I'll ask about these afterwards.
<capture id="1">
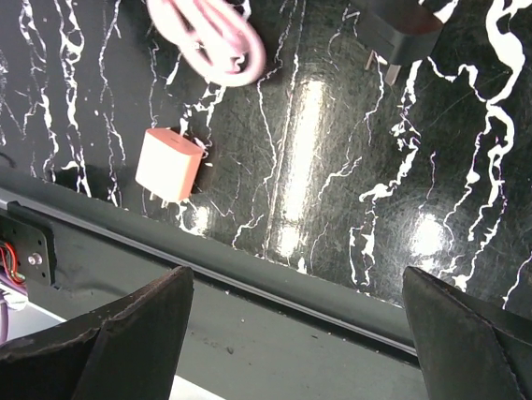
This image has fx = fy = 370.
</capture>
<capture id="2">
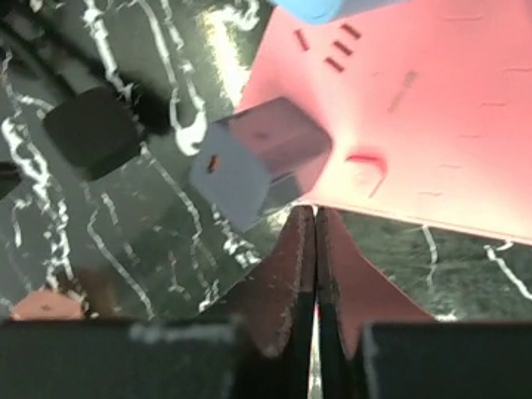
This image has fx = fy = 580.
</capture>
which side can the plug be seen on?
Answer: left
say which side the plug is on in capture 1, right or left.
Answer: right
